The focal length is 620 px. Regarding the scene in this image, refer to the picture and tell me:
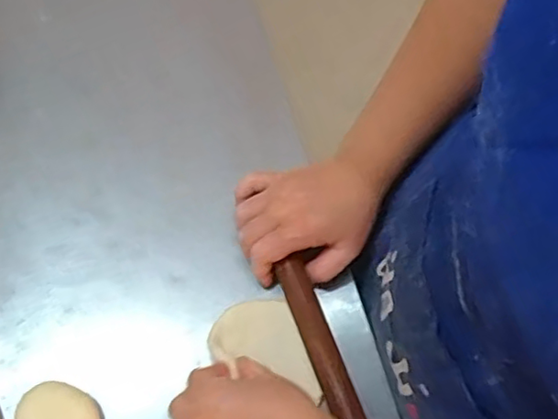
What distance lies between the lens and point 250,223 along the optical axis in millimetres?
545

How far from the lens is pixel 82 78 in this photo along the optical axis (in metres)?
0.65

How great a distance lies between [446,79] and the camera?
0.48 metres

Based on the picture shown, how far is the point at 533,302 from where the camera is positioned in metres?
0.25

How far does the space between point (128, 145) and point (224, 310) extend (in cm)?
20.3

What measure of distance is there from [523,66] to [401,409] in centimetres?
34.7

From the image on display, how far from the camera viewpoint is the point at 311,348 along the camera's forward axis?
0.53 metres

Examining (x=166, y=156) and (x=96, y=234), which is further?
(x=166, y=156)

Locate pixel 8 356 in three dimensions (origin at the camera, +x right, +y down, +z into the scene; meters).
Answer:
(-0.236, 0.128, 0.515)

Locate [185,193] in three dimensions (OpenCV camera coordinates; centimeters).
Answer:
(-9.4, -1.5, 61.7)

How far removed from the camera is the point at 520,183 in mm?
240

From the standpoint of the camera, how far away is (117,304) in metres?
0.54

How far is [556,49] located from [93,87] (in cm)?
51.9

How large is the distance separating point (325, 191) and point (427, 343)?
15.8 centimetres

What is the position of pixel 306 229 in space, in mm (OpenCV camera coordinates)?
(22, 17, 524)

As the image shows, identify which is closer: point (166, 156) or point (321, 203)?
point (321, 203)

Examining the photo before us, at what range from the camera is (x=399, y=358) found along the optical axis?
48.8cm

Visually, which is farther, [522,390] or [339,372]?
[339,372]

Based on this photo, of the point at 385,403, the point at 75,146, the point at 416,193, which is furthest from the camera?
the point at 75,146

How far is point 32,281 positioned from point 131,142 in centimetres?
17.5

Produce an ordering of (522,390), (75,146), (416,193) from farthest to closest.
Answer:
(75,146) → (416,193) → (522,390)

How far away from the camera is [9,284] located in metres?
0.54

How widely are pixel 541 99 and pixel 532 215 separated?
0.04 meters
